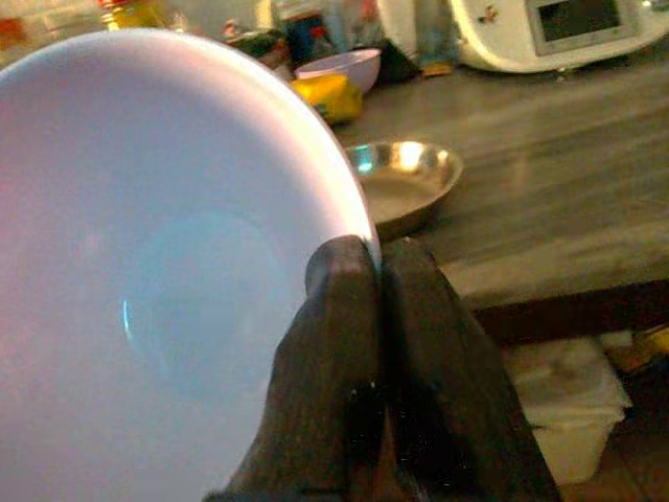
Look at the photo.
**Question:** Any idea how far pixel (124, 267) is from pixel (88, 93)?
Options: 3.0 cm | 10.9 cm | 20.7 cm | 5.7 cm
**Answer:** 5.7 cm

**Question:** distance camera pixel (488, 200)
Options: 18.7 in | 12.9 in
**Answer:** 12.9 in

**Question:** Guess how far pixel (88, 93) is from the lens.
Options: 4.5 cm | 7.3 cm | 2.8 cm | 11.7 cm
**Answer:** 11.7 cm

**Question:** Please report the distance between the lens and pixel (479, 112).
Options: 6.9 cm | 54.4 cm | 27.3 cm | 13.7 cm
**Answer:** 54.4 cm

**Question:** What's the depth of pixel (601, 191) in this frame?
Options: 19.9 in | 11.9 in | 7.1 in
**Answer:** 11.9 in

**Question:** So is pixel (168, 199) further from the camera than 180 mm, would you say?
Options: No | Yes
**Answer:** No

